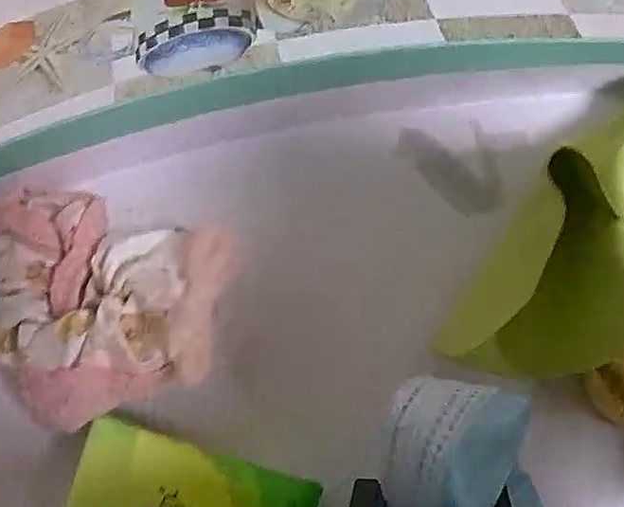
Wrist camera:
Estimate how far from the lens the point at (552, 326) is. (in m) Round it. 0.16
Find the distance between the point at (150, 155) and the crumpled blue face mask at (440, 445). (in m) Round it. 0.14
If I'm looking through this camera, how far away is the crumpled blue face mask at (440, 445)? (in m) Round it. 0.10
Measure the straight-line distance from the point at (101, 273) to the point at (552, 326). (in m) Round it. 0.13
Depth of the point at (101, 273) from the viewer? (in m) Round it. 0.15
Tell me the distance from the camera to the point at (150, 155). (in m) Round it. 0.20
Please tell me the depth of the point at (362, 98) as seen from the camera. (in m) Round it. 0.20
How long would a straight line from the point at (280, 171) to the point at (362, 98) be? (in m) Round it. 0.04
